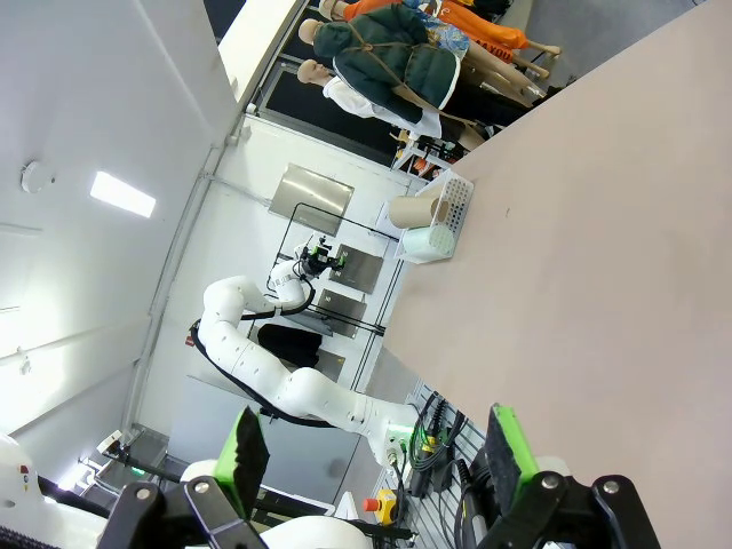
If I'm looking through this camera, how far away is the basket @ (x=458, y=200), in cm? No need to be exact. About 94cm from the camera.
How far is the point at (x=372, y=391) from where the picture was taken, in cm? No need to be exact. Close to 422cm.
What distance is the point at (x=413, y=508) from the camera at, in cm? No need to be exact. Roughly 94cm.
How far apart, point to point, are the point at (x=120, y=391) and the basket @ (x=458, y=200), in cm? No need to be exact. About 398cm apart.
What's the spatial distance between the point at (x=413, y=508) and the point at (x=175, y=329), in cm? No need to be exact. 390cm
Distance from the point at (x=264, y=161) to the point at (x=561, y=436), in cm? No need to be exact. About 447cm, straight-line.
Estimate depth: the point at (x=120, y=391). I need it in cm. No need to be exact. The camera is 356cm from the point at (x=120, y=391).
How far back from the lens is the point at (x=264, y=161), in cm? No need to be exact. Looks like 435cm.
